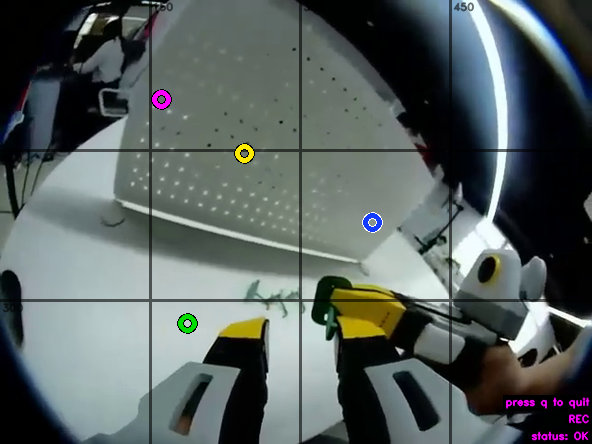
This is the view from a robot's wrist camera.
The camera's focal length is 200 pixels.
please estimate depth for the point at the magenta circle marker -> about 0.170 meters
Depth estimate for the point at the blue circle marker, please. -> about 0.512 meters
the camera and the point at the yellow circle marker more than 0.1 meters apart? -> yes
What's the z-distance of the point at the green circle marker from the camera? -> about 0.197 meters
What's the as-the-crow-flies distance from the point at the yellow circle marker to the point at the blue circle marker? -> about 0.382 meters
